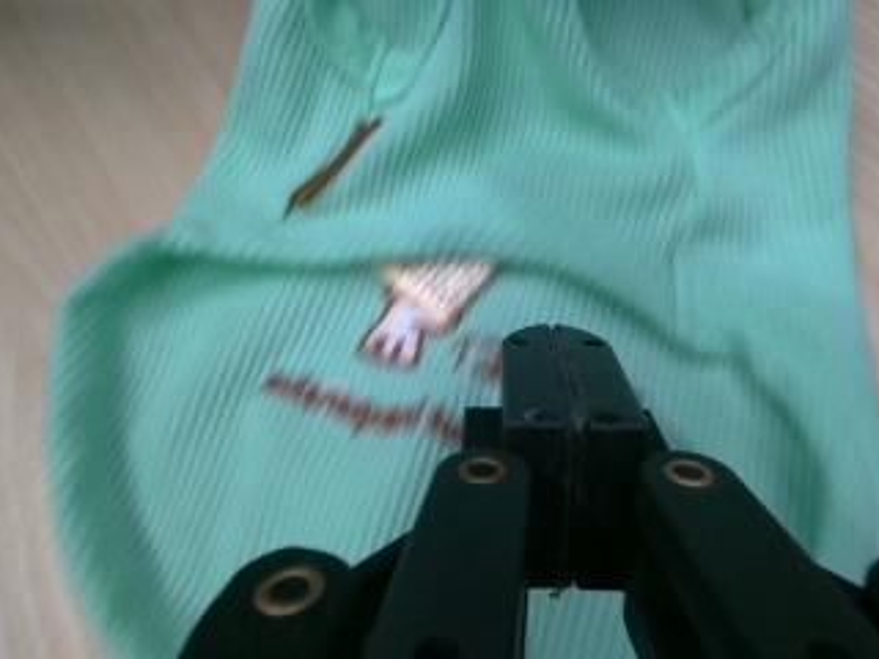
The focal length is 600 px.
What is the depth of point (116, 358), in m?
0.145
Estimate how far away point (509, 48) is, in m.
0.169
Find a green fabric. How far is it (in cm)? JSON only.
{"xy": [605, 149], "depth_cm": 16.4}
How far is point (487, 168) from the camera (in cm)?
16.2
